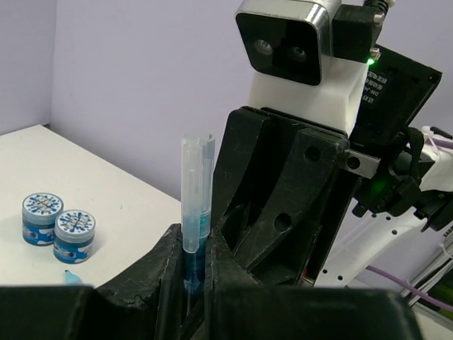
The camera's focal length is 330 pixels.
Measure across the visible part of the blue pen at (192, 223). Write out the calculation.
True size ≈ 1.1 cm
Endpoints: (182, 223), (210, 223)
Size in pixels = 210 − 182 = 28 px
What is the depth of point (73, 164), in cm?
78.2
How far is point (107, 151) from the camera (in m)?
0.877
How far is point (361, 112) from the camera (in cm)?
20.6
